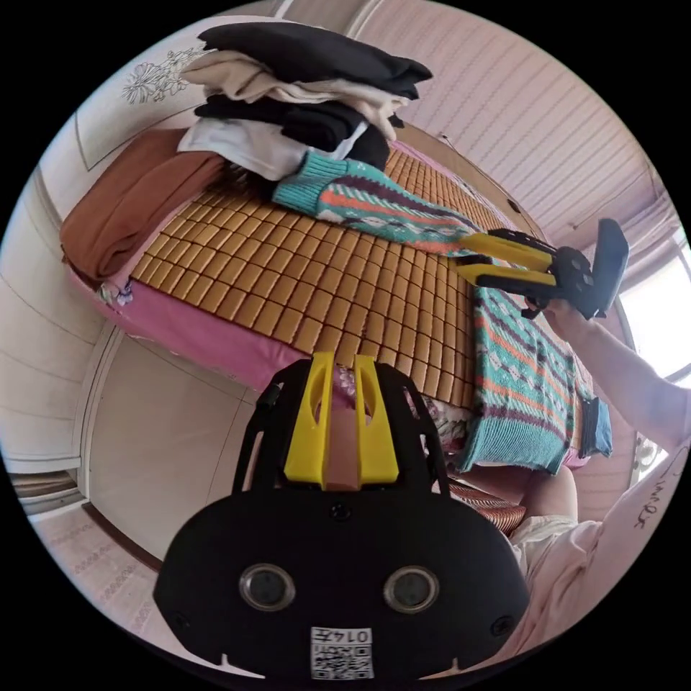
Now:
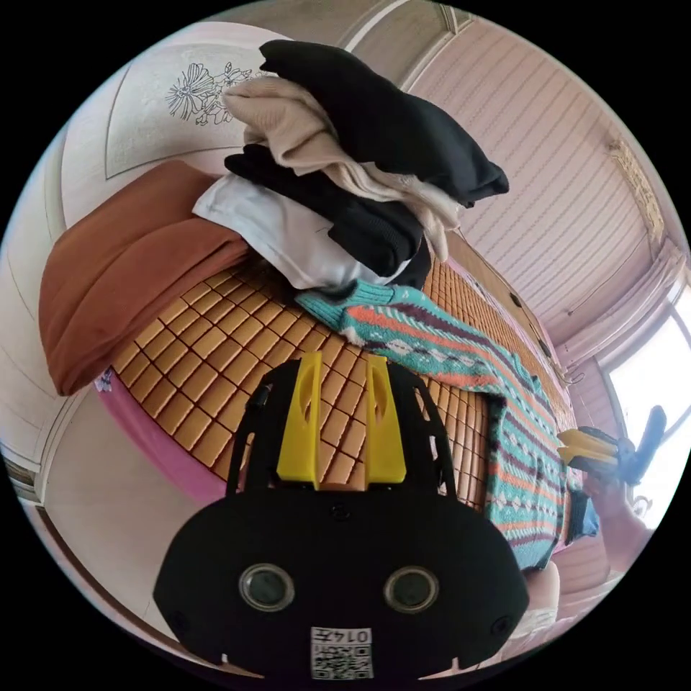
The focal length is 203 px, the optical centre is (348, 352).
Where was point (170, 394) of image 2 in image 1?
[180, 273]
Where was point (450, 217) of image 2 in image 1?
[374, 100]
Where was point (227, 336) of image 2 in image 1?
[219, 228]
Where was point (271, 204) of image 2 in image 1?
[235, 128]
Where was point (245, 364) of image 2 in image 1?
[236, 241]
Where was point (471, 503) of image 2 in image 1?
[461, 352]
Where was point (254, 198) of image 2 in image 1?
[222, 128]
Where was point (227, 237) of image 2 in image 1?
[206, 156]
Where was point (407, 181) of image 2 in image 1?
[332, 84]
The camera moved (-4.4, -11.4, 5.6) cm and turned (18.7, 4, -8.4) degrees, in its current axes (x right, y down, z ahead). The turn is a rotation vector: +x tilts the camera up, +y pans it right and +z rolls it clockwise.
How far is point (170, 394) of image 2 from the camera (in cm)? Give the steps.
In image 1: (180, 273)
Lens distortion: too large to triangulate
Depth by eye ≈ 16.0 cm
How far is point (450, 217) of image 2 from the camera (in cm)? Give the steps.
In image 1: (374, 100)
Lens distortion: too large to triangulate
Depth by eye ≈ 17.1 cm
